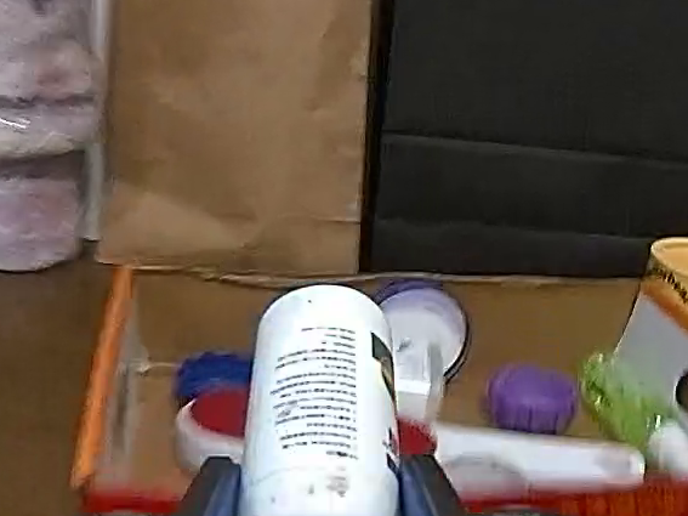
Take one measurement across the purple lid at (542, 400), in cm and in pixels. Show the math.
True size ≈ 5.4 cm
Endpoints: (484, 393), (577, 405)
Size in pixels = √((577 - 484)² + (405 - 393)²) = 94 px
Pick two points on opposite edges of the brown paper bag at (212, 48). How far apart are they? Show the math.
True size ≈ 20.6 cm
Endpoints: (109, 42), (368, 59)
Size in pixels = √((368 - 109)² + (59 - 42)²) = 260 px
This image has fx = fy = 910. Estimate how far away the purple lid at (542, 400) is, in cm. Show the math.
Distance from the camera = focal length · true size / size in pixels = 910 · 5.4 / 94 = 52.3 cm
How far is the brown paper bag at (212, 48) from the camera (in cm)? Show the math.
Distance from the camera = focal length · true size / size in pixels = 910 · 20.6 / 260 = 72.1 cm
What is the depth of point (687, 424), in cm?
47.6
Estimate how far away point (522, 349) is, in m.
0.560
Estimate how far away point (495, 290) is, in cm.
54.6
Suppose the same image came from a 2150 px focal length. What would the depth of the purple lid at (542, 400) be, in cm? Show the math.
Distance from the camera = focal length · true size / size in pixels = 2150 · 5.4 / 94 = 123.5 cm
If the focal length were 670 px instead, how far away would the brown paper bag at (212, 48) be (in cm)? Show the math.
Distance from the camera = focal length · true size / size in pixels = 670 · 20.6 / 260 = 53.1 cm
